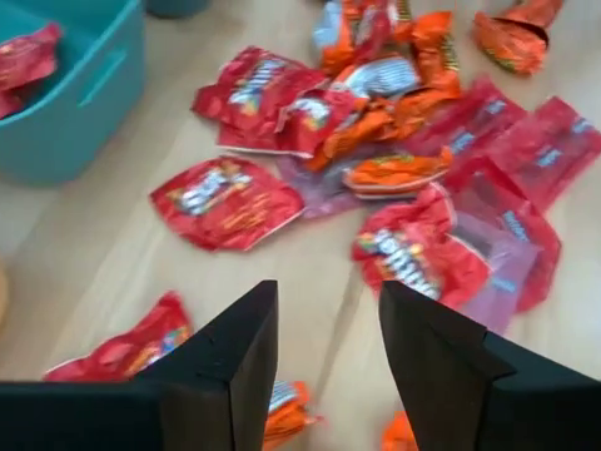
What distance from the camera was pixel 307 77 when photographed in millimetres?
294

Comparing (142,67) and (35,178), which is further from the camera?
(142,67)

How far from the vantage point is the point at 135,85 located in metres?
0.263

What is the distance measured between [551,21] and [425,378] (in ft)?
1.348

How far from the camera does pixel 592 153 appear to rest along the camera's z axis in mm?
326

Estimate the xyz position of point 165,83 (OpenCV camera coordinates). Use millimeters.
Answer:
(-97, -102, 291)

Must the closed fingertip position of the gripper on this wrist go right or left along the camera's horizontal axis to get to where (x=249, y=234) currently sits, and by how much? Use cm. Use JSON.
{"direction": "left", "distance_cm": 4.0}

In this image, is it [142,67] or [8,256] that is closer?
[8,256]

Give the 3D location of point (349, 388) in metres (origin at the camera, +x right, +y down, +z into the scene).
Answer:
(0.028, 0.093, 0.230)

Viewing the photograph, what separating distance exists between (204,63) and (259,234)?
5.80 inches

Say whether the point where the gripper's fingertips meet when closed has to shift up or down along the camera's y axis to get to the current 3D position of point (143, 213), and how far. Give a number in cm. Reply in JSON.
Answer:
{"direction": "up", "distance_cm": 2.8}

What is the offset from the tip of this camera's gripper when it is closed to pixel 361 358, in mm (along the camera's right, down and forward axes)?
(26, 58, 128)

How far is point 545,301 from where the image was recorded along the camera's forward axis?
273 millimetres

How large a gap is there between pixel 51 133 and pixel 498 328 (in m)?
0.279

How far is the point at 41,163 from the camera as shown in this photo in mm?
214

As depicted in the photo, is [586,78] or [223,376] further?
[586,78]

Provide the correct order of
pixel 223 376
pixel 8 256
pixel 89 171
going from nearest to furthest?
pixel 223 376 < pixel 8 256 < pixel 89 171

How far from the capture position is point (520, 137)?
12.40 inches

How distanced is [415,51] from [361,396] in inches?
10.73

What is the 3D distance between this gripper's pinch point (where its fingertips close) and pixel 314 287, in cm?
14.2

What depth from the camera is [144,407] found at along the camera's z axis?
0.035 m

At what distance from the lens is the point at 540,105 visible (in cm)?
34.5

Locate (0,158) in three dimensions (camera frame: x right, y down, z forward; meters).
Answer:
(-0.146, -0.033, 0.195)

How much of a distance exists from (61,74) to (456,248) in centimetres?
28.5

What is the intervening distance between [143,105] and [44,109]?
0.342ft

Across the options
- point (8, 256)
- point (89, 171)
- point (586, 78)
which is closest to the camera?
point (8, 256)

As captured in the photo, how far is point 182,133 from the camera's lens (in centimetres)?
27.7
